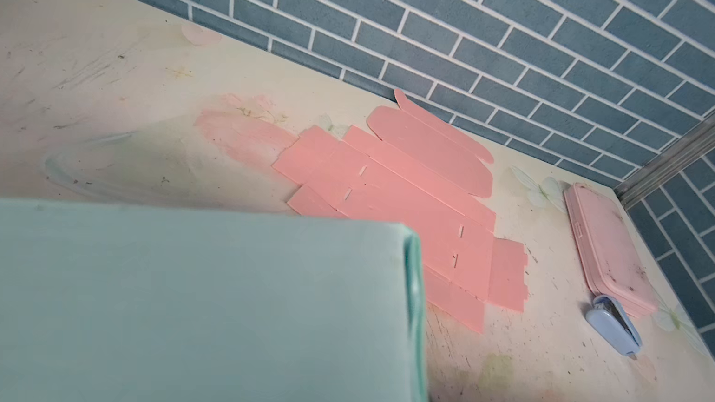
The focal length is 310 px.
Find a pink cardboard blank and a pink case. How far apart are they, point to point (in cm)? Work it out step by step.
Pink cardboard blank: pixel (394, 125), depth: about 49.5 cm
Pink case: pixel (611, 260), depth: about 44.2 cm
Difference in the image plane: about 35.4 cm
Depth difference = 49.5 - 44.2 = 5.3 cm
Total distance = sqrt(difference in the image plane^2 + depth difference^2) = sqrt(35.4^2 + 5.3^2) = 35.8 cm
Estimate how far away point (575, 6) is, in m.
0.460
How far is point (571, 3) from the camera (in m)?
0.458
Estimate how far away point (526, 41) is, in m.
0.496
